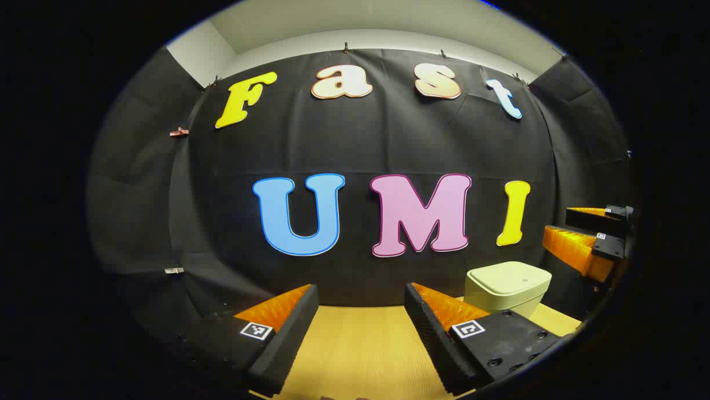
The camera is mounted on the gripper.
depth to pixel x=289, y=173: 591 mm
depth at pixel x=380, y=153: 591 mm
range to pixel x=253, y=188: 589 mm
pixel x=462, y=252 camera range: 585 mm
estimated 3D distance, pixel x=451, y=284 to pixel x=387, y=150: 624 mm
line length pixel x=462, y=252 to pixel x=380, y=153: 510 mm
